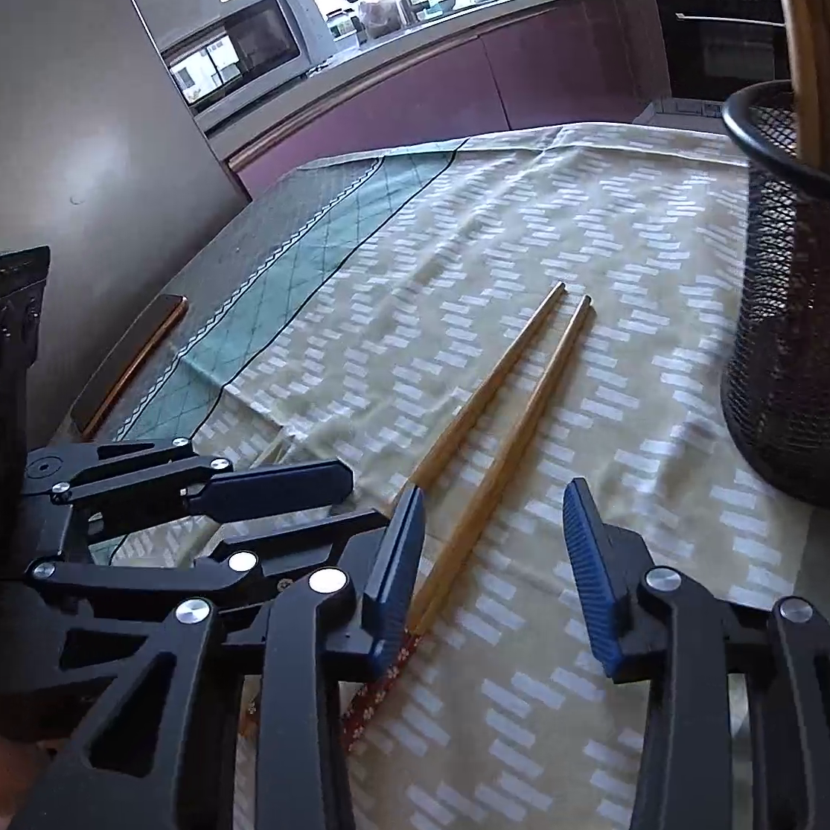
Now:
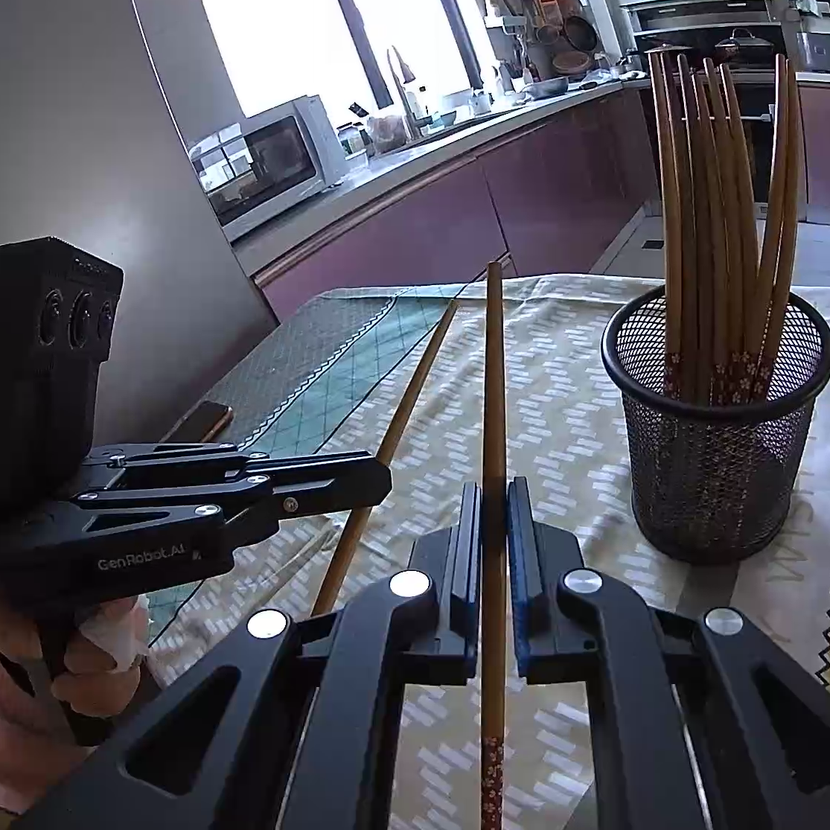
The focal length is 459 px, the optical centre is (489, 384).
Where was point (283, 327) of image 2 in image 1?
[254, 204]
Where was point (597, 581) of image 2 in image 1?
on the gripper
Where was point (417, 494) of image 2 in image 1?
[401, 388]
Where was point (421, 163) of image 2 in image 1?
[416, 39]
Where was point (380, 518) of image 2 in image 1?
[349, 424]
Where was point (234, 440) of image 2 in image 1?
[186, 334]
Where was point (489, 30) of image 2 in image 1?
out of view
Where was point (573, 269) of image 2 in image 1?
hidden
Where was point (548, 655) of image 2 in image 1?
on the gripper
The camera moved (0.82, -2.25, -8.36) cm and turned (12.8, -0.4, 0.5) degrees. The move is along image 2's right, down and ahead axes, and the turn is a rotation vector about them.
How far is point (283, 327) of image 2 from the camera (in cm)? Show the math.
In image 1: (254, 204)
Lens distortion: too large to triangulate
Estimated depth ≈ 55.6 cm
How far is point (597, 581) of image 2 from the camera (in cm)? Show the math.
In image 1: it moves with the camera, so can't triangulate
Estimated depth ≈ 7.9 cm
